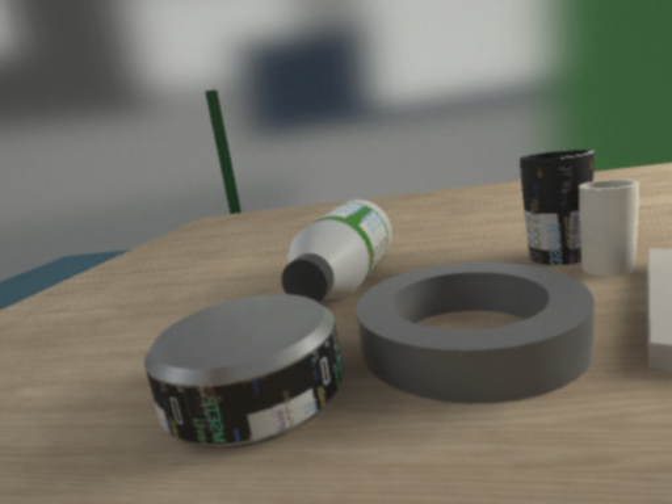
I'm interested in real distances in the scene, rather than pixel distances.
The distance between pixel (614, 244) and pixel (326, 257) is 17.9 cm.
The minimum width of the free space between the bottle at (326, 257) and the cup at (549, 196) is 10.2 cm.
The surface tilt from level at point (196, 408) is 90°.
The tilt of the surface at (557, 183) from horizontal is 88°.
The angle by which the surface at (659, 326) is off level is 0°.
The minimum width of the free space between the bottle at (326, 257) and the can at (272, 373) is 3.3 cm.
